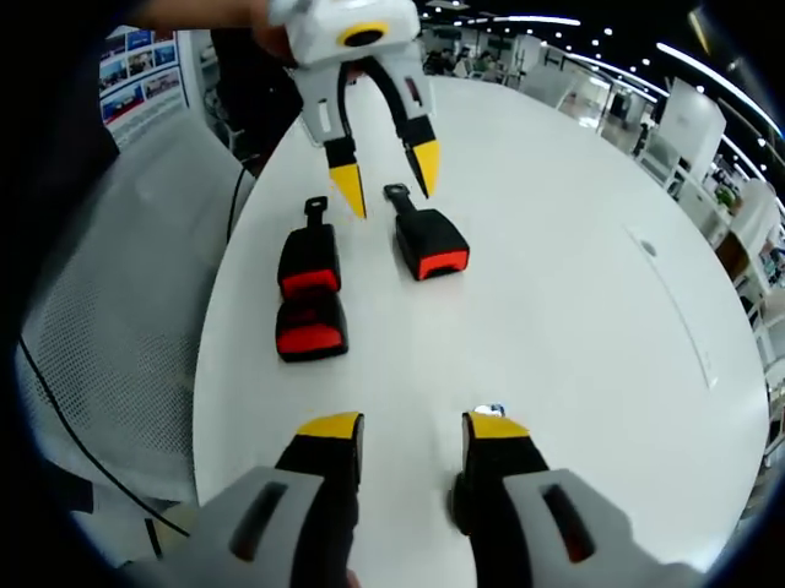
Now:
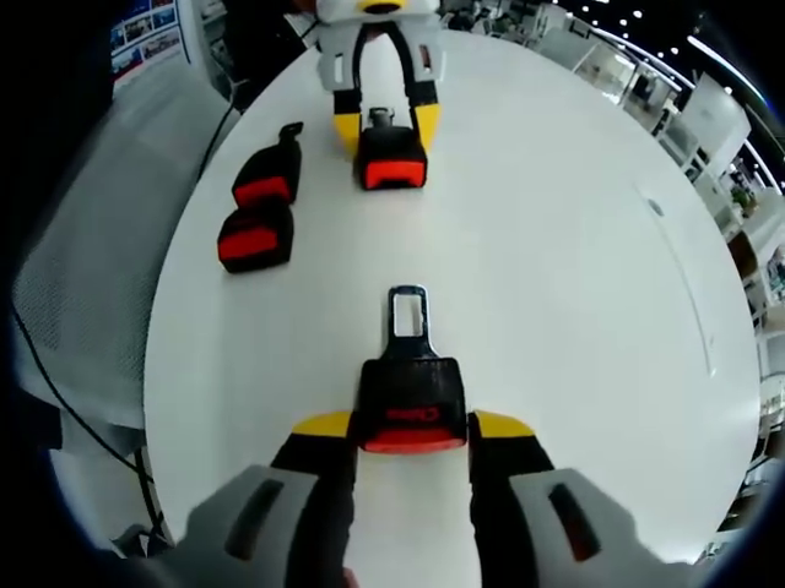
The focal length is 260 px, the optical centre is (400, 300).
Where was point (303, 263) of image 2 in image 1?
[365, 354]
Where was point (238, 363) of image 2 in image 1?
hidden
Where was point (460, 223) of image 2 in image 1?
[495, 304]
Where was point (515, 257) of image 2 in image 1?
[543, 329]
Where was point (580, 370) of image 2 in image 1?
[602, 414]
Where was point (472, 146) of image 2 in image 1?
[491, 219]
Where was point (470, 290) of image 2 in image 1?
[512, 366]
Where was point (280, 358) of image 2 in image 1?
hidden
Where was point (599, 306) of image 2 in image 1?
[612, 357]
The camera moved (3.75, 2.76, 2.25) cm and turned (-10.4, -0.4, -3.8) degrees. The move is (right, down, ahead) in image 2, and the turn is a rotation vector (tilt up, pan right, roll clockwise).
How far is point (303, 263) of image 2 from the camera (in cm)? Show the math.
In image 1: (365, 354)
Lens distortion: small
Corrected for the turn = (365, 354) rotated by (10.4, 0.4, 3.8) degrees = (366, 304)
Parallax in x = 366 - 303 = 63 px
Pixels from centre = 366 - 400 = -34 px
Depth = (focal length · move right - pixels from centre · move ahead) / parallax = (260 · 3.75 - (-34) · 2.25) / 63 = (975 - (-76.5)) / 63 = 1051.5 / 63 = 16.7 cm
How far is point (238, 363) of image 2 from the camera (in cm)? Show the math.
In image 1: hidden, so can't triangulate
Depth by eye ≈ 13.4 cm
